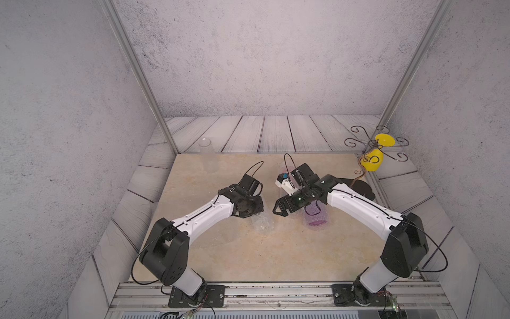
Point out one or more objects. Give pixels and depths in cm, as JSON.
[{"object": "clear glass vase", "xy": [207, 151], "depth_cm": 102.4}, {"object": "black wire glass stand", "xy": [373, 149], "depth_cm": 83.3}, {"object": "yellow plastic wine glass", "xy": [371, 162], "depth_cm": 74.7}]
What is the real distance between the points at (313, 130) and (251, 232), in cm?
66.0
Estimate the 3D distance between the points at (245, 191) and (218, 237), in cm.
34.2
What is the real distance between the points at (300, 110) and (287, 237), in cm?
64.4
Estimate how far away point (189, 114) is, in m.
1.071
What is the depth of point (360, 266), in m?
0.821
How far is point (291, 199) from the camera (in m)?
0.731
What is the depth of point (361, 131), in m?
1.165
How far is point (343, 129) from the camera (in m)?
1.138
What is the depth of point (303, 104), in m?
1.035
